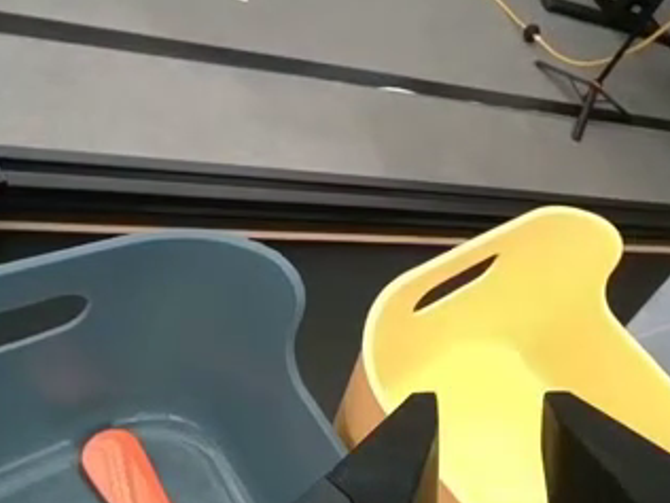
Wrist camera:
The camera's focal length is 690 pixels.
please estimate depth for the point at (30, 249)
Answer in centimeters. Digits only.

26.3

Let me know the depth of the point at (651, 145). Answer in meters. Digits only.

2.335

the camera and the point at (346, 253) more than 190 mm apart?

Yep.

